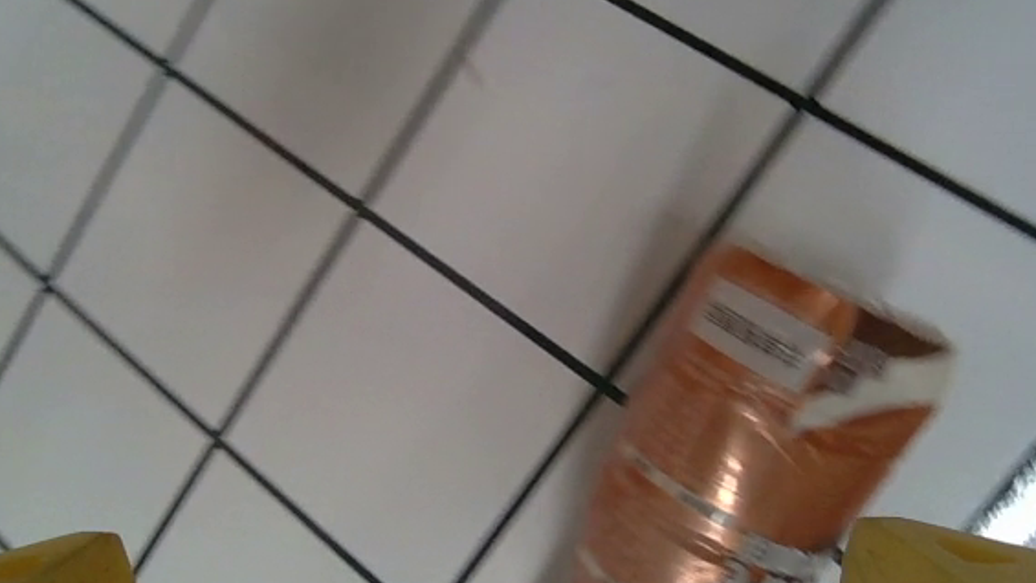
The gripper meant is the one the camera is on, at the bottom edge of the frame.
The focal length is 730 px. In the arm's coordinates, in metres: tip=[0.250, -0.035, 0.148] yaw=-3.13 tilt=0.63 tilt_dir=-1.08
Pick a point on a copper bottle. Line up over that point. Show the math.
Copper bottle: at (723, 495)
Spot straight below the gripper: (598, 469)
Offset right in the image ≈ 0.029 m
Offset up in the image ≈ -0.004 m
Image right, in the arm's axes = (cos(yaw), sin(yaw)) = (cos(-3.13), sin(-3.13)) = (-1.000, -0.012)
Image up, in the arm's axes = (-sin(yaw), cos(yaw)) = (0.012, -1.000)
Move = offset right × image right + offset up × image up = 0.029 × (-1.000, -0.012) + (-0.004) × (0.012, -1.000) = (-0.029, 0.004) m
Goal = tip + move = (0.250, -0.035) + (-0.029, 0.004) = (0.221, -0.031) m
Distance to move = √((-0.029)² + 0.004²) = 0.029 m
Lined up before moving (within 0.02 m)? 0.029 ≥ 0.02, so no
